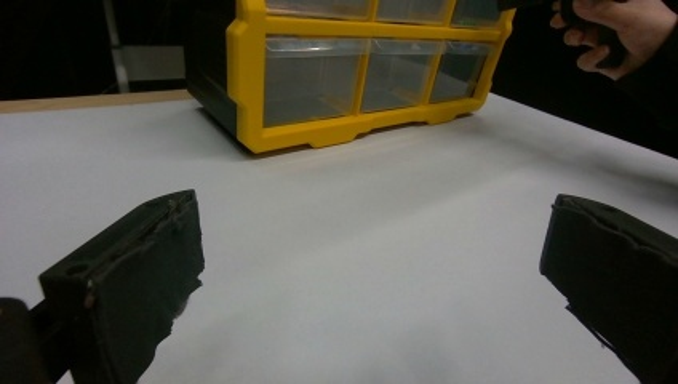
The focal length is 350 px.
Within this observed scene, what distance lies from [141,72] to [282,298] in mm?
1661

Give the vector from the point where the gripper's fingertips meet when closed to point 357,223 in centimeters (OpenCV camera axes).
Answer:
(0.4, 1.5, 14.7)

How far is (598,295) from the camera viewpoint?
0.073m

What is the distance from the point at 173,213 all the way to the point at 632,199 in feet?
1.484

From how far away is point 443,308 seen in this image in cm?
20.5

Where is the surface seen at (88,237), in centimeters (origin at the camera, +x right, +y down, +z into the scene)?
(-15.1, 2.7, 20.7)

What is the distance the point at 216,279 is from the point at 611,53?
18.15 inches

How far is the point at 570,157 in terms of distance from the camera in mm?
440

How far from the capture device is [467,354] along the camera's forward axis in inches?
7.14

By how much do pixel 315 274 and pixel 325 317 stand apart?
0.101ft

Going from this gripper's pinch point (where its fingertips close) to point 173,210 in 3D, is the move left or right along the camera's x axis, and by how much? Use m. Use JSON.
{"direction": "left", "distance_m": 0.049}

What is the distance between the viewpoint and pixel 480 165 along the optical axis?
0.384 m

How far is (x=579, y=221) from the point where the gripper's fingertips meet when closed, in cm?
5.7

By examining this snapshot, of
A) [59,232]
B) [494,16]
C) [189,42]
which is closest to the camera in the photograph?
[59,232]

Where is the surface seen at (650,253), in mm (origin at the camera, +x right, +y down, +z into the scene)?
(57, 11, 64)

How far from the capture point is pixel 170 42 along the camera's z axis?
5.016 feet

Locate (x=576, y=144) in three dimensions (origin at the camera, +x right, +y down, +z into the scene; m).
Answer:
(0.334, -0.067, 0.485)

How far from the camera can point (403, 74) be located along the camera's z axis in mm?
405

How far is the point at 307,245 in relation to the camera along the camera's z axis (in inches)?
9.14

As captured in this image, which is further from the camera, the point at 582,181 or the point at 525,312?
the point at 582,181

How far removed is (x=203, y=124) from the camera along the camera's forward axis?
36.8 centimetres

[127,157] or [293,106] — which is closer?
[127,157]

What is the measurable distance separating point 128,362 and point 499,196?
0.331 m

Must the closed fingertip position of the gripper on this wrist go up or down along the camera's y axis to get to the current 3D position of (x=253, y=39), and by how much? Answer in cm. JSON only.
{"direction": "up", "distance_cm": 12.3}

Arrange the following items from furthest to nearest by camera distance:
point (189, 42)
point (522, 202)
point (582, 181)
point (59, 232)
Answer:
point (582, 181)
point (189, 42)
point (522, 202)
point (59, 232)

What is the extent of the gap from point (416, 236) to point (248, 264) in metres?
0.123

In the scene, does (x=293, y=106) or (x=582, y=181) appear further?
(x=582, y=181)
